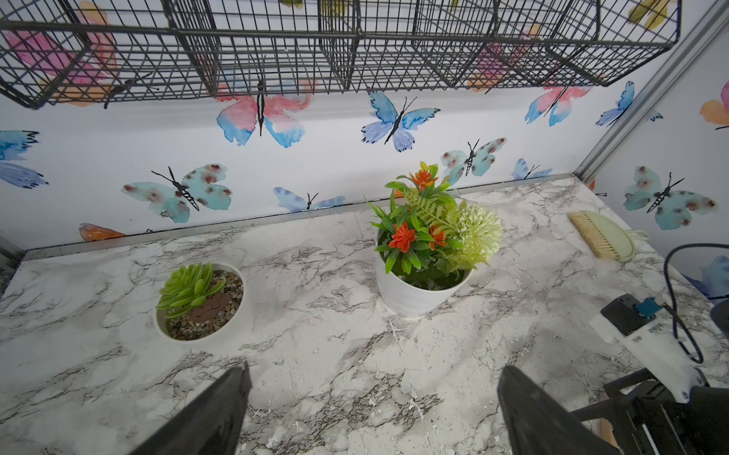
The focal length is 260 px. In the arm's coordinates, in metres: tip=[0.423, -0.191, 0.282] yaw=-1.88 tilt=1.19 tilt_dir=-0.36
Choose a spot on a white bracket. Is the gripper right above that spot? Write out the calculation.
White bracket: pixel (650, 345)
Going straight down, the gripper lands at: (339, 440)
Offset right in the image ~ 0.289 m
Offset up in the image ~ 0.060 m
Image right, in the arm's axes = (cos(yaw), sin(yaw)) = (cos(-1.88), sin(-1.88)) = (-0.304, -0.953)
Image up, in the arm's axes = (-sin(yaw), cos(yaw)) = (0.953, -0.304)
Move = offset right * image right + offset up * image up = 0.289 * (-0.304, -0.953) + 0.060 * (0.953, -0.304) = (-0.031, -0.294) m
New position = tip + move = (0.423, -0.191) + (-0.031, -0.294) = (0.392, -0.485) m
Length of the move = sqrt((-0.031)**2 + (-0.294)**2) = 0.296 m
Lined up (within 0.02 m)? 0.296 >= 0.02, so no
